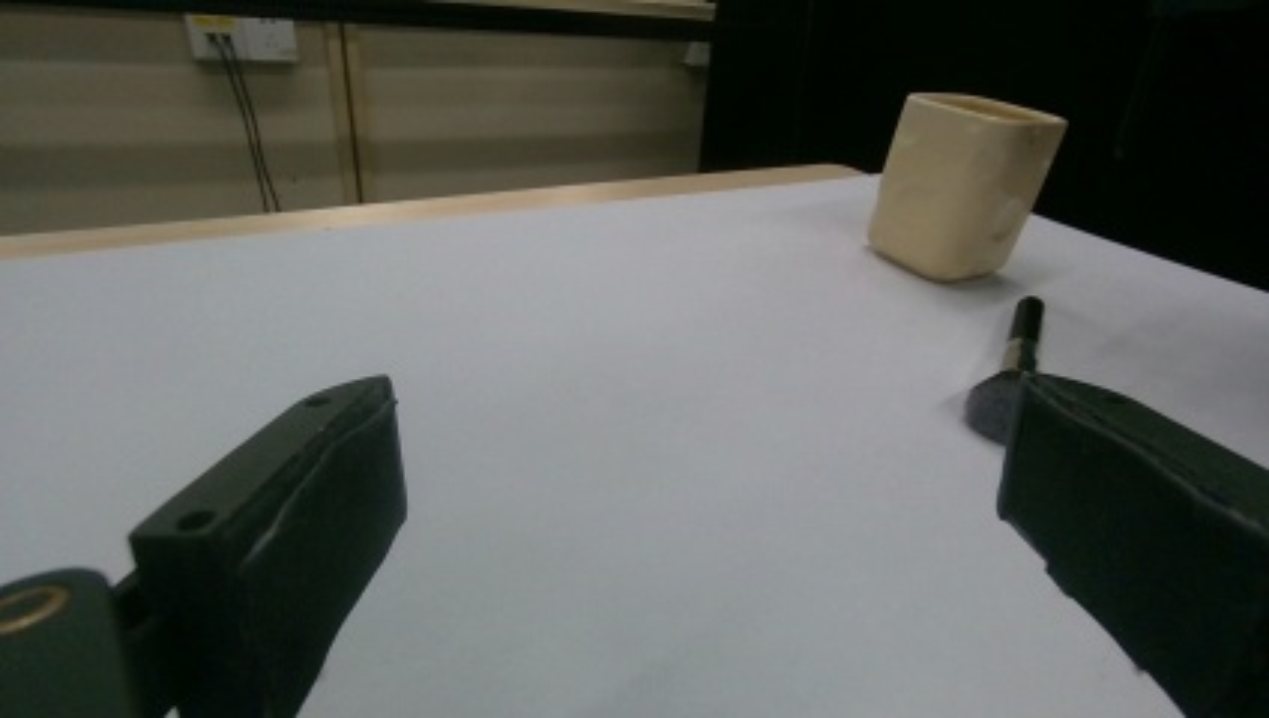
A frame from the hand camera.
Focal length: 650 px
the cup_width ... 100 millimetres
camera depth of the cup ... 403 millimetres
